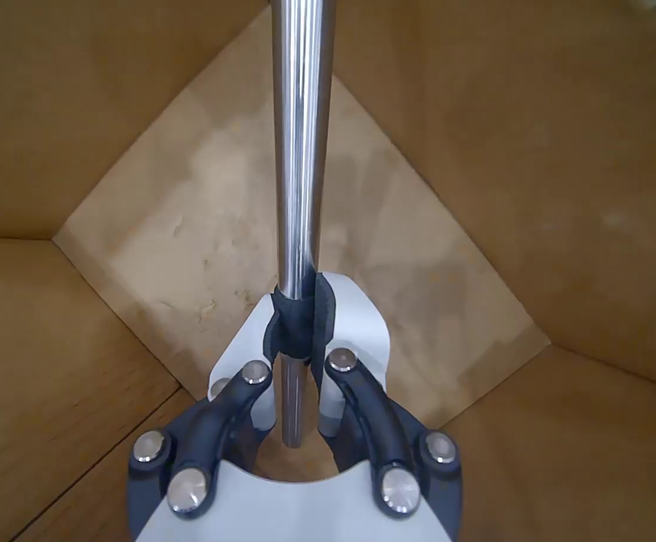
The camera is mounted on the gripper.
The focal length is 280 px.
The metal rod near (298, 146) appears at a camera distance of 79 mm.
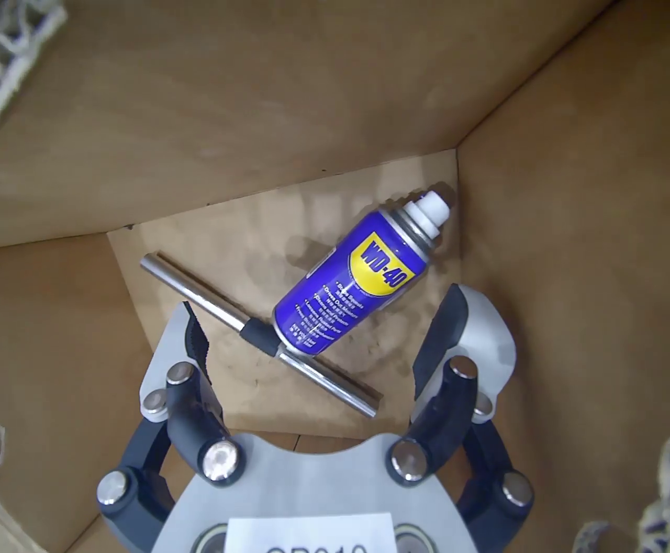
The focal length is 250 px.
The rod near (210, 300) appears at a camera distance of 201 mm.
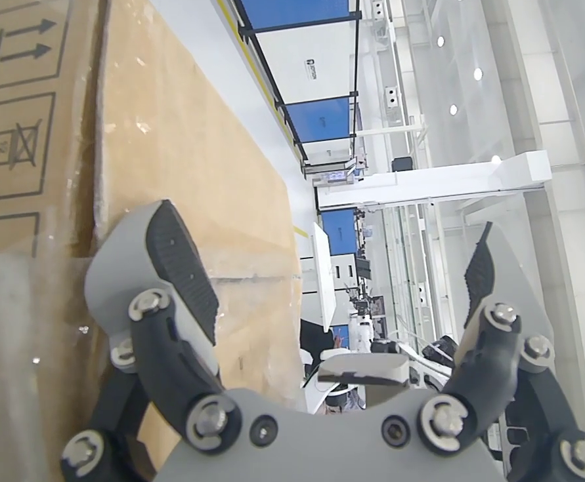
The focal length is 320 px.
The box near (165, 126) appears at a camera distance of 135 mm.
